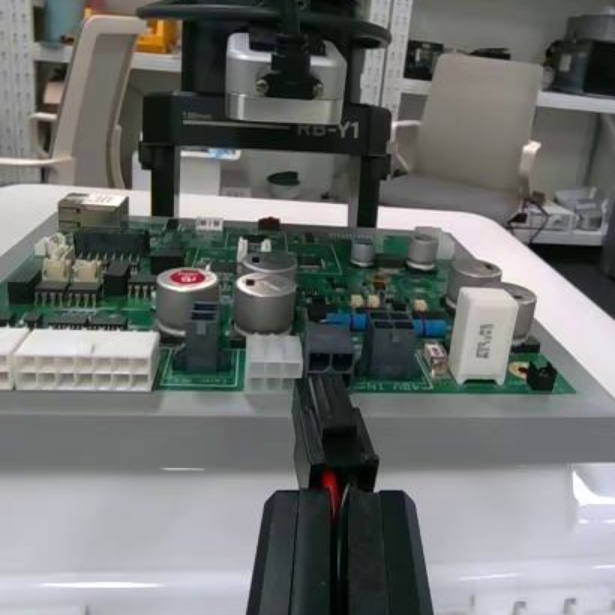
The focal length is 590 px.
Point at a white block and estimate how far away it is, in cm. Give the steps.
Pixel: (483, 330)
Opposite edges: (475, 378), (490, 288)
Apparent size = sqrt((490 - 475)^2 + (378 - 288)^2) = 91 px
Real size: about 2.5 cm
Distance = focal length * real size / apparent size = 590 * 2.5 / 91 = 16.2 cm
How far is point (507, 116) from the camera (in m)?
2.04
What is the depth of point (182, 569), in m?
0.15
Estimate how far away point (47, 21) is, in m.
2.29
